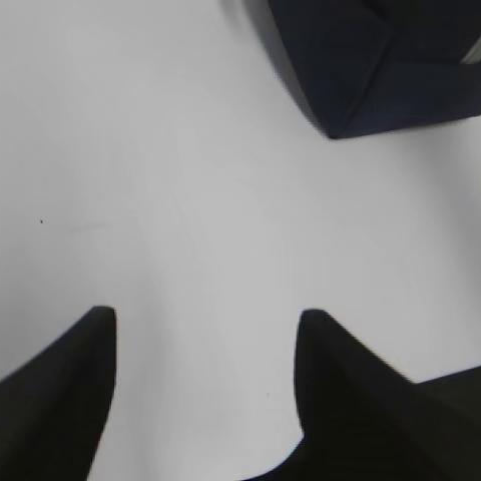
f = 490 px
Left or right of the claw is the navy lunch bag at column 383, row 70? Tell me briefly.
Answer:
Hmm, right.
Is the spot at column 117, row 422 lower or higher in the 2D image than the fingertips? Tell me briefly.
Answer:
In the 2D image, the spot at column 117, row 422 appears lower than the fingertips.
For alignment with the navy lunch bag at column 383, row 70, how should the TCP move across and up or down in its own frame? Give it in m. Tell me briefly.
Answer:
Shift 0.112 m right and 0.050 m up.
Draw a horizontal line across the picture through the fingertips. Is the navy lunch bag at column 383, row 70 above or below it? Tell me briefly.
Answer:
In the picture, the navy lunch bag at column 383, row 70 is above the fingertips.
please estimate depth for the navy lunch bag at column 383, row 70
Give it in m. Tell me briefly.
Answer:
0.316 m.
